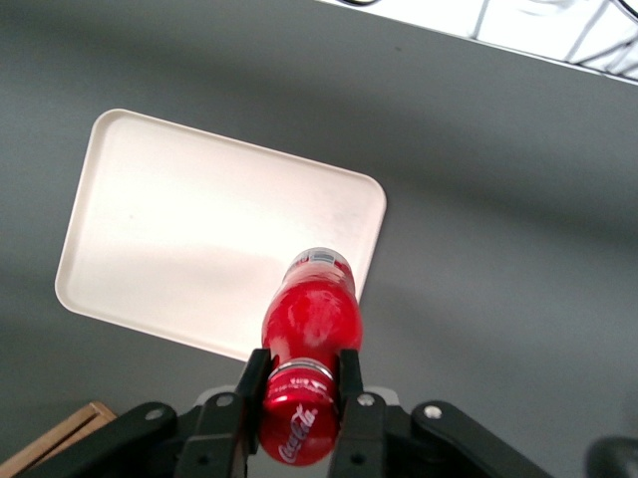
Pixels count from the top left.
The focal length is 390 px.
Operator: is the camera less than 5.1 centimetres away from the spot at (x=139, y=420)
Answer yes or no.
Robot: No
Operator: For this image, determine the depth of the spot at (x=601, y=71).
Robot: About 48.5 centimetres
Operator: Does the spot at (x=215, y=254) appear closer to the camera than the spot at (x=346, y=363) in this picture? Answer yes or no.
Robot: No
